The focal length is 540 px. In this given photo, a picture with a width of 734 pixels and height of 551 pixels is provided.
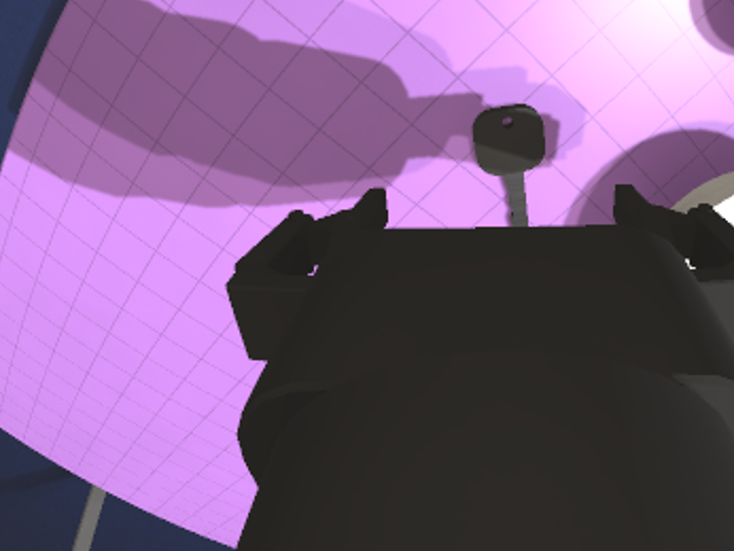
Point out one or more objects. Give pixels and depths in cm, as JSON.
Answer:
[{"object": "key", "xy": [510, 149], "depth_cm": 17.0}]

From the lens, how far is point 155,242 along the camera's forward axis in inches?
8.28

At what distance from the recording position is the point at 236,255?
0.691 feet

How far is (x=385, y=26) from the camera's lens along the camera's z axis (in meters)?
0.151

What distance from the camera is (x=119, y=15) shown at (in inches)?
6.08
